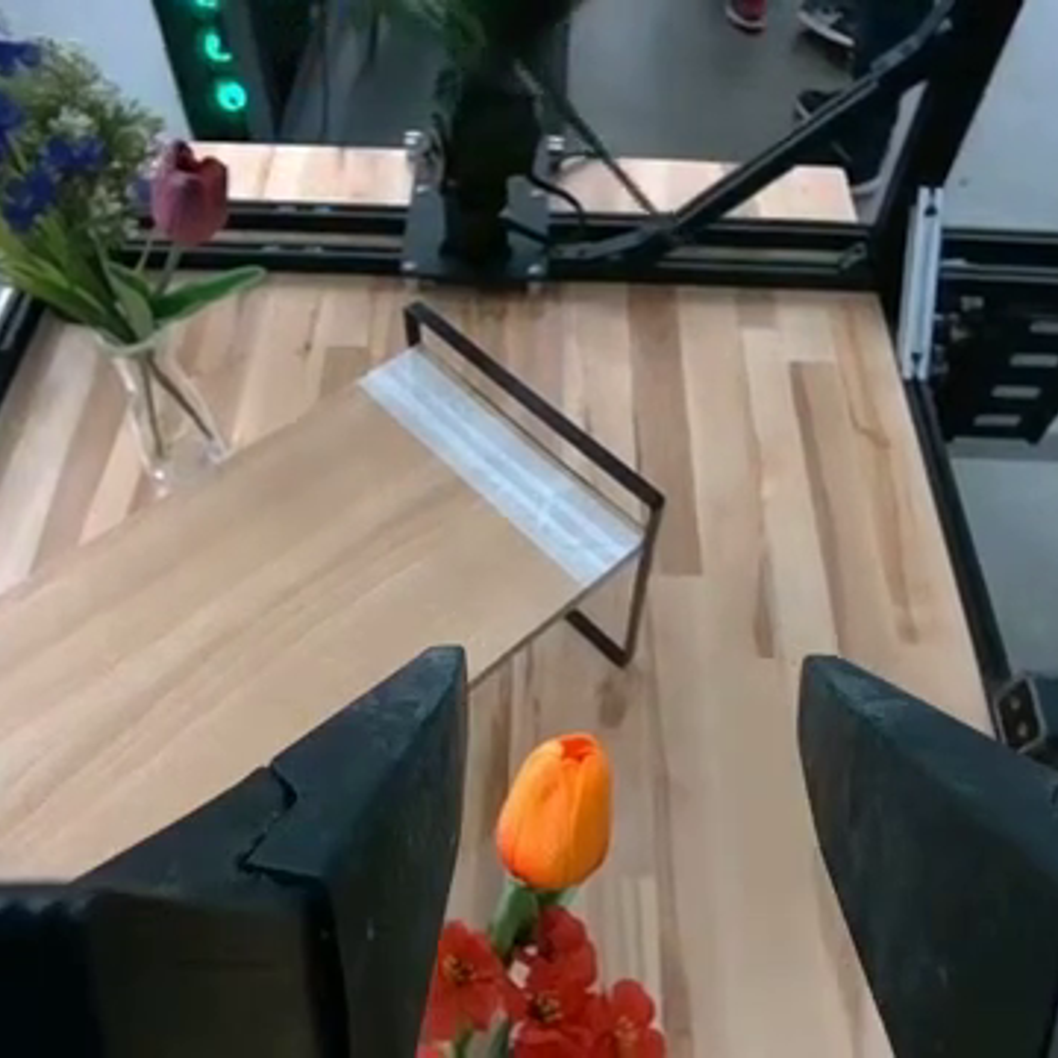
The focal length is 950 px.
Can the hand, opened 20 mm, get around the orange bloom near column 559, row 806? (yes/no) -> No.
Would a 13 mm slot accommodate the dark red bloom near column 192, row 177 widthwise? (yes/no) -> No.
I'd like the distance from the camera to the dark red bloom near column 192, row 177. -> I'd estimate 428 mm.
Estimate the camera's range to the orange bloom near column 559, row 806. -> Roughly 270 mm.
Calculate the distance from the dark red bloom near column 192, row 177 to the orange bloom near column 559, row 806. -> Roughly 332 mm in a straight line.
